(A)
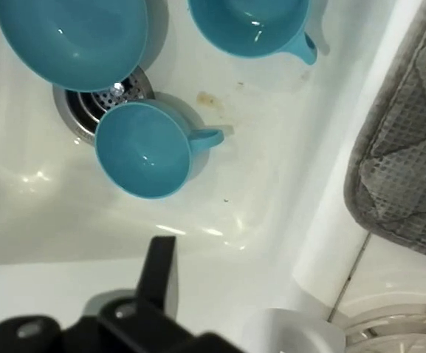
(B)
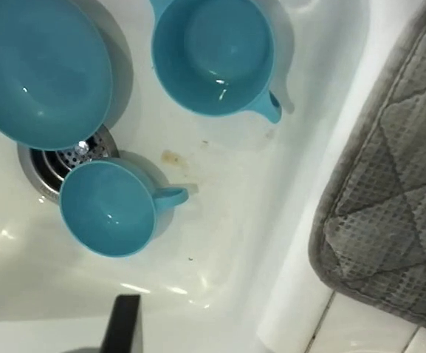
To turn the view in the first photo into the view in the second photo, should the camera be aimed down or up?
up

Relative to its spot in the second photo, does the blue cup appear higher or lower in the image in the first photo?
higher

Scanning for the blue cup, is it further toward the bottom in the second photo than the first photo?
yes

